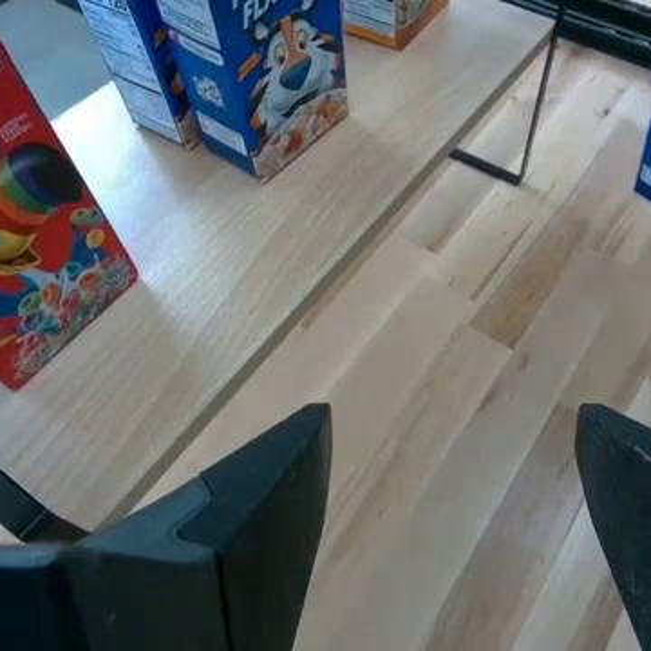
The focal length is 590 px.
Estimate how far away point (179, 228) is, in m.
0.288
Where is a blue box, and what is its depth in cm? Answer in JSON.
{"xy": [257, 46], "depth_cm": 25.2}
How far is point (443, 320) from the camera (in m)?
0.438
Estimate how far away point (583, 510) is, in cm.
36.5
